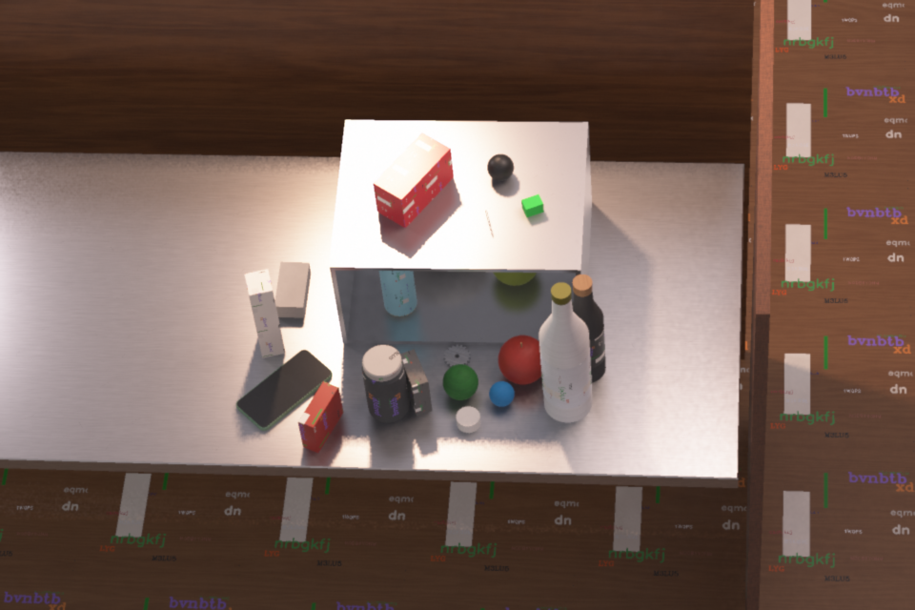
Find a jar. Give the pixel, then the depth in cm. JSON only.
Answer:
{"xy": [385, 383], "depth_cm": 438.3}

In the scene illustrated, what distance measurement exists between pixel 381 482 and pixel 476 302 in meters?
0.85

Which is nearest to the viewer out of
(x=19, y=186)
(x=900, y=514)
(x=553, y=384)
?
(x=553, y=384)

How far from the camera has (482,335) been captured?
455.0 cm

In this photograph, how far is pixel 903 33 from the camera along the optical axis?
19.361 feet

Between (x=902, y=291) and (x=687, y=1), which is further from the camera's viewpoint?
(x=902, y=291)

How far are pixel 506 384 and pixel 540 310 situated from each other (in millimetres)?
172

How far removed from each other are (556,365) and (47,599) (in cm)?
136.9

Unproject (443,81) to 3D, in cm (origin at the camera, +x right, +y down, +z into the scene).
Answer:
(-2.4, -38.0, 484.3)

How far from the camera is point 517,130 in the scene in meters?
4.54

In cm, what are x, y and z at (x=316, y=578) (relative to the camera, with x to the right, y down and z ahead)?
(-25.9, 50.3, 523.8)

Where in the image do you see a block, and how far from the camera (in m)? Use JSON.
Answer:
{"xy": [532, 206], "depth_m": 4.417}

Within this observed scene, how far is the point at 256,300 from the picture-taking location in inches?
174.73

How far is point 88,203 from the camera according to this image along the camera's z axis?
4772mm

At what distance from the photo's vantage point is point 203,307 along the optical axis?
4.63 metres

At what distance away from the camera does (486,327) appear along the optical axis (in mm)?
4559

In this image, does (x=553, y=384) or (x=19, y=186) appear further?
(x=19, y=186)

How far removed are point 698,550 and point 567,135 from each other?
103.6cm

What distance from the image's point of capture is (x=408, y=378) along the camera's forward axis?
14.513 feet
